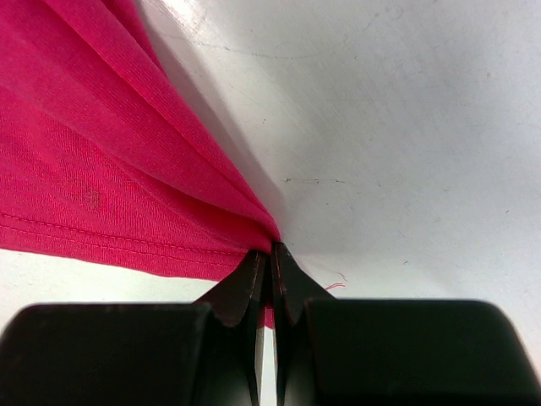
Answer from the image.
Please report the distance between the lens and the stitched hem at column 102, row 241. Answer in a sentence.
The stitched hem at column 102, row 241 appears at a camera distance of 14.0 cm.

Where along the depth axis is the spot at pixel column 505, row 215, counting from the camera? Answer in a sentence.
Along the camera's viewing axis, the spot at pixel column 505, row 215 is 12.4 cm out.

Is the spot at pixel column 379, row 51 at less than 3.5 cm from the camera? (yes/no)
No

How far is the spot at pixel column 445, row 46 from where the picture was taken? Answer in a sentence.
The camera sees the spot at pixel column 445, row 46 at a depth of 8.1 cm.

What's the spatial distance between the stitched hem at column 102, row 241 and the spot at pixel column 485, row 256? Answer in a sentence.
Going straight from the stitched hem at column 102, row 241 to the spot at pixel column 485, row 256 covers 16.5 cm.

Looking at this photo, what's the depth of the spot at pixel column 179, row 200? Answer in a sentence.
The estimated depth of the spot at pixel column 179, row 200 from the camera is 11.6 cm.

